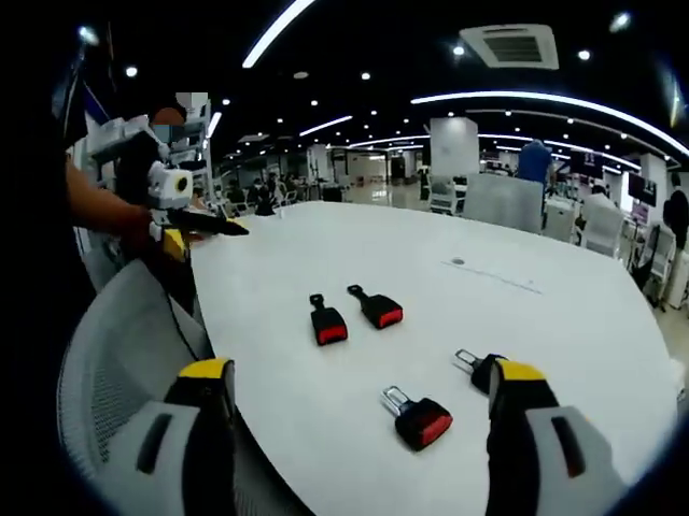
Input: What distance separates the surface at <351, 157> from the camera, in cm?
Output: About 590.0 cm.
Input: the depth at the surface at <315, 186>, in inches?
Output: About 222.4 in.
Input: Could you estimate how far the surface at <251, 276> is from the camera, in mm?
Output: About 584 mm.
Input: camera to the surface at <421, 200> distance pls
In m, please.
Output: About 4.906 m.
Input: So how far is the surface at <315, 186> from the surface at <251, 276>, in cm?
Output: About 550.6 cm.
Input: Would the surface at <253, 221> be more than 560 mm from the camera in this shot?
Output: Yes.
